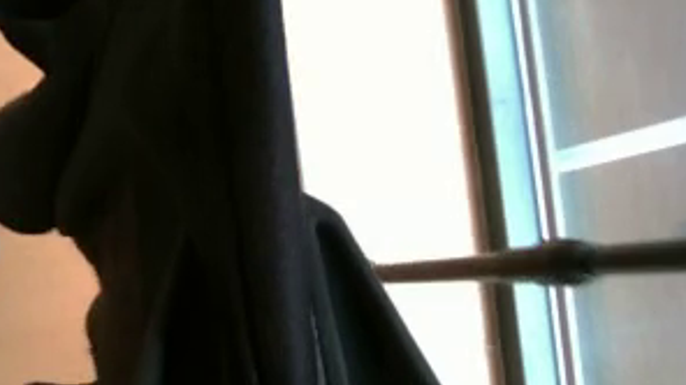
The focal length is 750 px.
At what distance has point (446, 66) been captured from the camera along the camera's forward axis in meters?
1.441

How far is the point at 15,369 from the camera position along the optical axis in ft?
3.563

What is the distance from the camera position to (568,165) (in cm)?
146.1

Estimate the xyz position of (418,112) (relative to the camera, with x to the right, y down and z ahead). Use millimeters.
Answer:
(125, -142, 1413)

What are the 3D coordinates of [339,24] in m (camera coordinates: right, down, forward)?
(-0.015, -0.299, 1.385)

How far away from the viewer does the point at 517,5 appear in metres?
1.447

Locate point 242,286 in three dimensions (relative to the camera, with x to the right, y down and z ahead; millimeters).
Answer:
(-13, 12, 96)

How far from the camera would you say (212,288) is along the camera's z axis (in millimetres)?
102

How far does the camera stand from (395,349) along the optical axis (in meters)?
0.102

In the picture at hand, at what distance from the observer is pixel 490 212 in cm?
141.1

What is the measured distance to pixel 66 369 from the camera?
1.117 m

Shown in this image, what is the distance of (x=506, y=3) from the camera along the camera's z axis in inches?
56.76

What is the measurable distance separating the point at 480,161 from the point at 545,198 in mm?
132

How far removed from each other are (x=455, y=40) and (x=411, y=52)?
0.293 feet

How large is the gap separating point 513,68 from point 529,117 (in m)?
0.092
